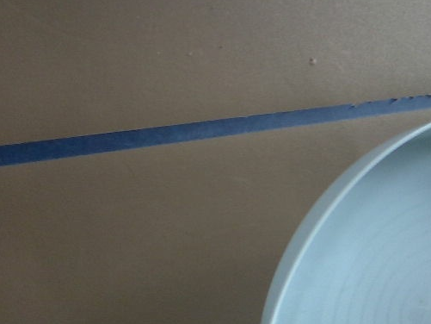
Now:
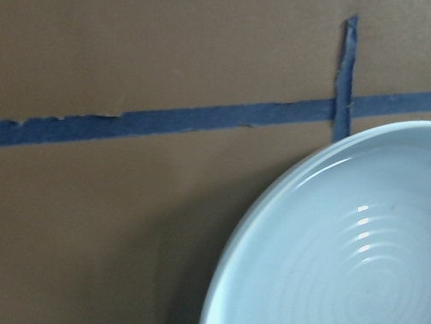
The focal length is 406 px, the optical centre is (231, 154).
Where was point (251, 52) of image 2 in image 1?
out of view
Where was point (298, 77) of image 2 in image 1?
out of view
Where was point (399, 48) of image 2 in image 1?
out of view
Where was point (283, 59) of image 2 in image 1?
out of view
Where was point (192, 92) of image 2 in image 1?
out of view
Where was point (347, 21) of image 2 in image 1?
out of view
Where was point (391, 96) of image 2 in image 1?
out of view
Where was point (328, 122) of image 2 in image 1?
out of view
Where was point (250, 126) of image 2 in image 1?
out of view
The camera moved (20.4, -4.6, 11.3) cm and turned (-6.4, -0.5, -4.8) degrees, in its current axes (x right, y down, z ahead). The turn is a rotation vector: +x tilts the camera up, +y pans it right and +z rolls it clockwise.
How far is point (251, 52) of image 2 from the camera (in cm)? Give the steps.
Match in image 1: out of view, so can't triangulate
Estimated depth ~ 16.5 cm
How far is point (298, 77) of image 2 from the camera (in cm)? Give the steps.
Match in image 1: out of view, so can't triangulate
Estimated depth ~ 17.3 cm
